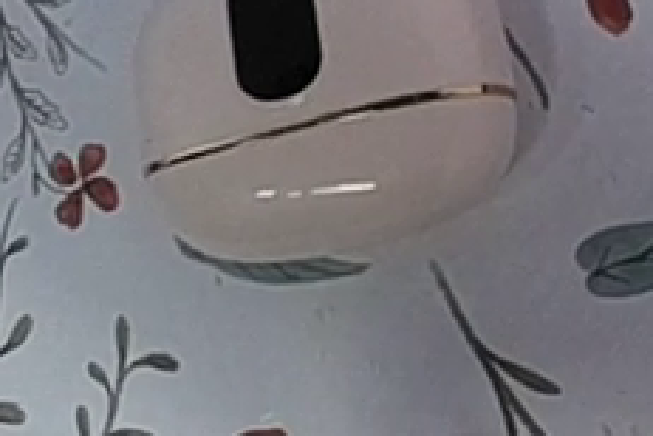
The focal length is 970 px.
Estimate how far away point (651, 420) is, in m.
0.122
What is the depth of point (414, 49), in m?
0.117
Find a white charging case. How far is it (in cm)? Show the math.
Location: (326, 63)
Opposite edges: (143, 108), (511, 65)
Apparent size = √((511 - 143)² + (108 - 65)²) = 371 px
Actual size ≈ 5.0 cm
Depth = focal length × actual size / apparent size = 970 × 5.0 / 371 = 13.1 cm
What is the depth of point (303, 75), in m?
0.121
